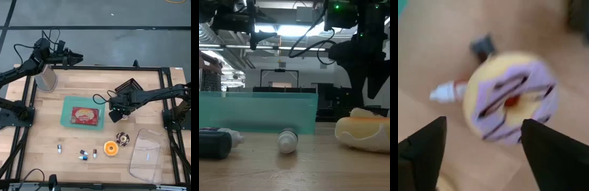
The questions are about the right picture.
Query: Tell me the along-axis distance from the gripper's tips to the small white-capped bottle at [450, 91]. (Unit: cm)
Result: Roughly 6.0cm
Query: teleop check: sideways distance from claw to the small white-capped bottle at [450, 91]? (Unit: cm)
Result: 2.8cm to the left
